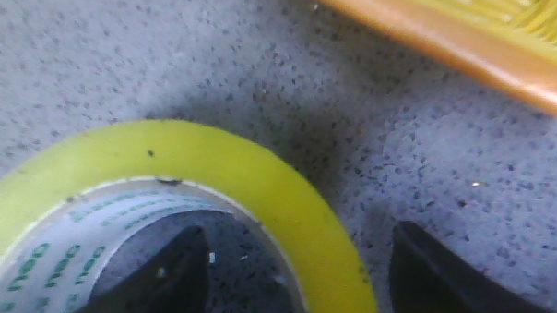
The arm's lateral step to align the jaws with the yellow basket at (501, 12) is 7 centimeters to the right.
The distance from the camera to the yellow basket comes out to 15 centimeters.
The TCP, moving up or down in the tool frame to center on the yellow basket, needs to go 6 centimeters up.
